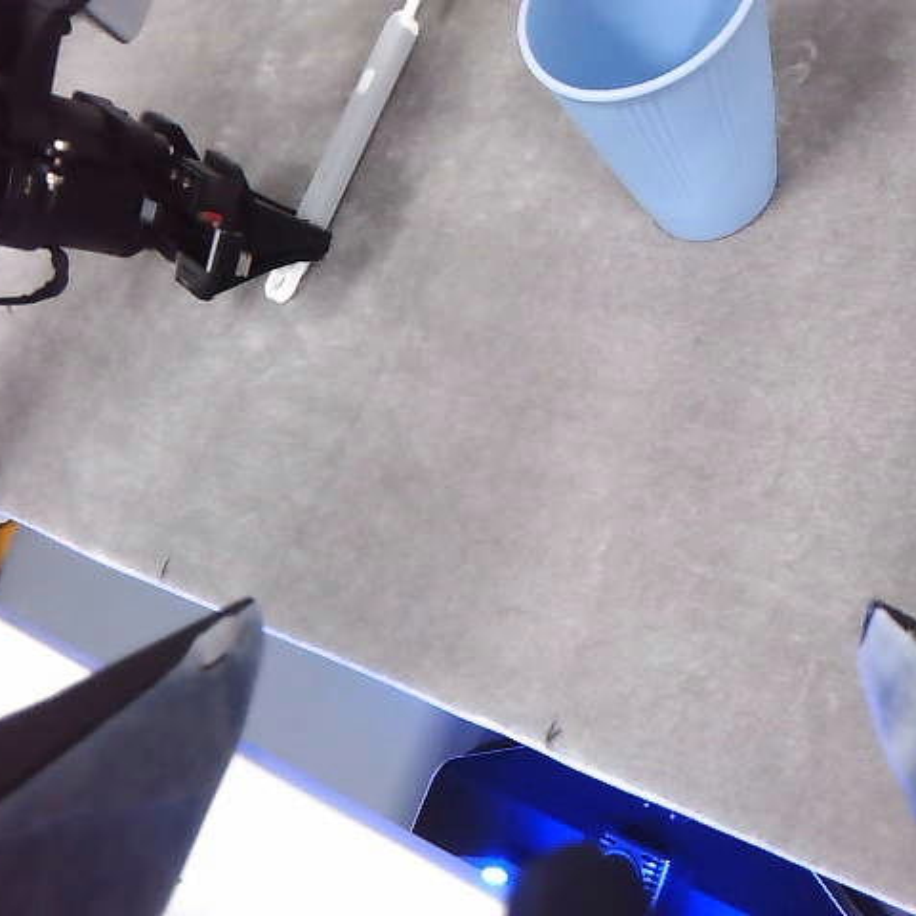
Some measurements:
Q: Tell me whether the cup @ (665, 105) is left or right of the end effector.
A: Right
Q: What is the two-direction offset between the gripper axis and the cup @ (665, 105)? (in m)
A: 0.031 m to the right; 0.077 m up
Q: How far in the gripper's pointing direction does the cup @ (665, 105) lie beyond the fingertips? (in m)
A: Approx. 0.173 m
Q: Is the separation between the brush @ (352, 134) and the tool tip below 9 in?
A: No
